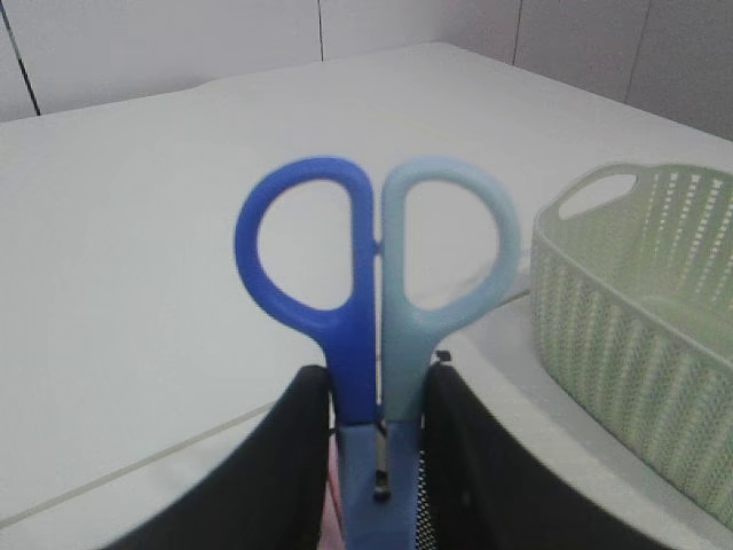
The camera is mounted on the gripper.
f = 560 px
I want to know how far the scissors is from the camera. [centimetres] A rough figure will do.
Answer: Roughly 11cm.
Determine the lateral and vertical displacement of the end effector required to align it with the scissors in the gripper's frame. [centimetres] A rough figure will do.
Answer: 1cm to the left and 2cm up in the gripper's own frame.
